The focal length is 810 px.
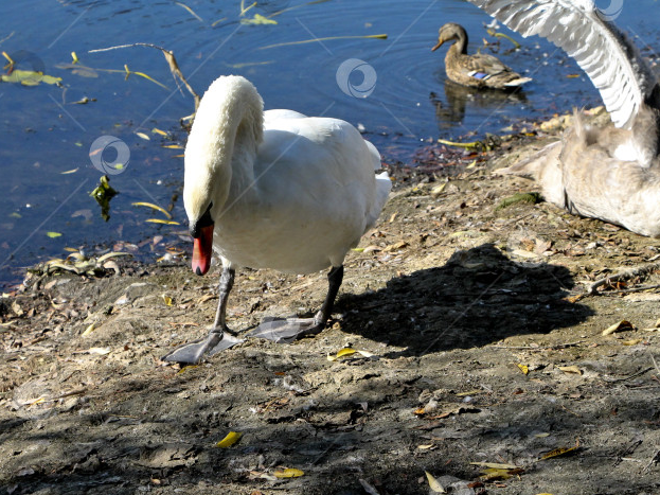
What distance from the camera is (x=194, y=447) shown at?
3.72 meters

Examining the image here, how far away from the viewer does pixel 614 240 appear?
622 centimetres

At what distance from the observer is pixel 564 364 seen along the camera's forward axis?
4.30 m

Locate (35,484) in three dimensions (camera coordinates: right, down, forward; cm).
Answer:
(-128, 103, 353)

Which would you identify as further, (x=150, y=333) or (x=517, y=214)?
(x=517, y=214)

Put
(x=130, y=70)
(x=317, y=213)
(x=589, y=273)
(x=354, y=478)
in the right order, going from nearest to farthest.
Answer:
(x=354, y=478) < (x=317, y=213) < (x=589, y=273) < (x=130, y=70)

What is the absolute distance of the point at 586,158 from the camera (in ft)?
22.0

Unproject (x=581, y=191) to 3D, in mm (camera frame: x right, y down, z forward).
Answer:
(2035, -455, 6577)

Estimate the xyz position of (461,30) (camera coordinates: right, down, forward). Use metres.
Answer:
(1.85, -3.06, 11.49)

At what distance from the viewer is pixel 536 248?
6.14 m

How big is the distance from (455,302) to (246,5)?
9.02 meters

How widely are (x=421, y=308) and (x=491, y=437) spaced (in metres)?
1.82

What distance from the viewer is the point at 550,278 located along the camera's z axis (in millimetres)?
5565

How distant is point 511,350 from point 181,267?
3.49 m

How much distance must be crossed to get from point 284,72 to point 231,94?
683 centimetres

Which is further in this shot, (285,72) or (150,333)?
(285,72)

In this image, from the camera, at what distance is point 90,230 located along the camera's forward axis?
7794 millimetres

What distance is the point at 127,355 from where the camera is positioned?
5182 millimetres

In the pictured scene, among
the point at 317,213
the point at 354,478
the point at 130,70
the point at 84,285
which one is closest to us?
the point at 354,478

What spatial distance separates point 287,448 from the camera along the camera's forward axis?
3648mm

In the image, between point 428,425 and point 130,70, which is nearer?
point 428,425

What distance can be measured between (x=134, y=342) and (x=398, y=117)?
5.68 metres

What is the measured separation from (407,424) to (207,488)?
3.23ft
